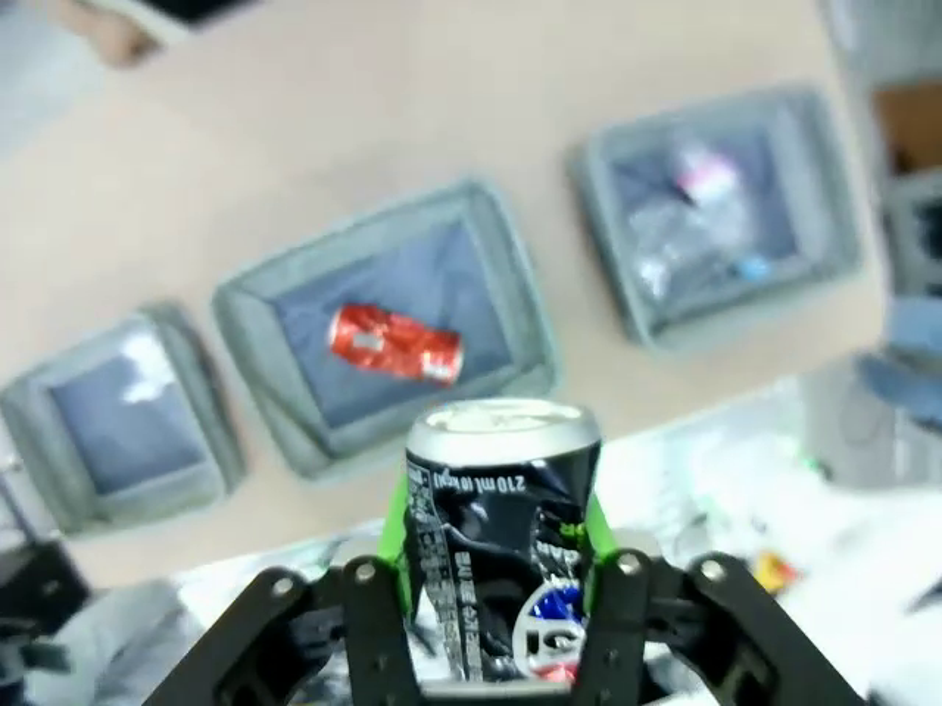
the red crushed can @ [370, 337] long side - 126 mm
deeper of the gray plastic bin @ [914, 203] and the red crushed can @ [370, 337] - The gray plastic bin
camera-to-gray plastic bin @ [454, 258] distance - 527 mm
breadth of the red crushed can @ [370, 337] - 58 mm
